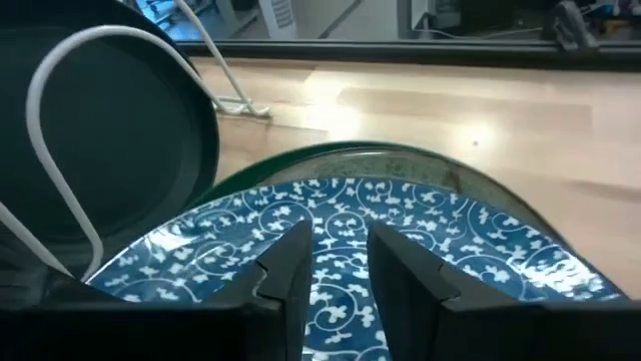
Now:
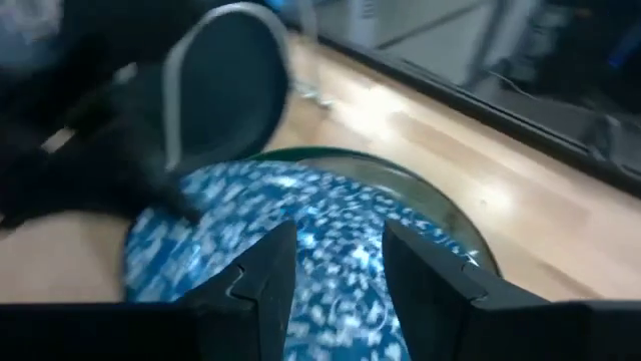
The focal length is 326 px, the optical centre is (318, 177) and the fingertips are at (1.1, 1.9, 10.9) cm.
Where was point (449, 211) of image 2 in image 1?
[446, 170]
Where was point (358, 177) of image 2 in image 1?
[332, 174]
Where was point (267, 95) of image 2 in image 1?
[191, 127]
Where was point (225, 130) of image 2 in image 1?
[156, 186]
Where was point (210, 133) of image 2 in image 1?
[134, 199]
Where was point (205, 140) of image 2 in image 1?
[130, 212]
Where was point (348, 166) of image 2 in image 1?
[310, 168]
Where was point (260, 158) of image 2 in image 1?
[209, 198]
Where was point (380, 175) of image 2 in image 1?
[352, 164]
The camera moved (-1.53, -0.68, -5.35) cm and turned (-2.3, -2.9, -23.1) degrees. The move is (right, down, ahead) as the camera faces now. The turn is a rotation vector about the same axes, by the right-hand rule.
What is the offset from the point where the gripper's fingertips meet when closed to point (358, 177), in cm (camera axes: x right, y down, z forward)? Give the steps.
Match in image 1: (332, 174)
Lens distortion: small, but the parallax is too slight for a reliable depth
Depth by eye ≈ 28.1 cm
Right of the camera = (x - centre x) · depth / focal length = (358 - 318) · 28.1 / 326 = 3.4 cm
Down from the camera = (y - centre y) · depth / focal length = (177 - 177) · 28.1 / 326 = 0.0 cm
From the fingertips = (right, down, depth) - fingertips = (3.4, 0.0, 28.1) - (1.1, 1.9, 10.9) = (2.3, -1.9, 17.2) cm
Between the fingers? no
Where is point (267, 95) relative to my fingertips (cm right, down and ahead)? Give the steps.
Match in image 1: (191, 127)
Lens distortion: small
Corrected for the turn = (191, 127) rotated by (2.3, 2.9, 23.1) degrees = (240, 72)
Shift in x = 240 - 267 = -27 px
Pixels from centre = 240 - 318 = -78 px
Depth = (focal length · move right - pixels from centre · move ahead) / shift = (326 · (-1.53) - (-78) · (-5.35)) / (-27) = (-498.78 - 417.3) / (-27) = -916.08 / (-27) = 33.9 cm
Right of the camera = (x - centre x) · depth / focal length = (267 - 318) · 33.9 / 326 = -5.3 cm
Down from the camera = (y - centre y) · depth / focal length = (95 - 177) · 33.9 / 326 = -8.5 cm
From the fingertips = (right, down, depth) - fingertips = (-5.3, -8.5, 33.9) - (1.1, 1.9, 10.9) = (-6.4, -10.4, 23.0) cm
Between the fingers? no
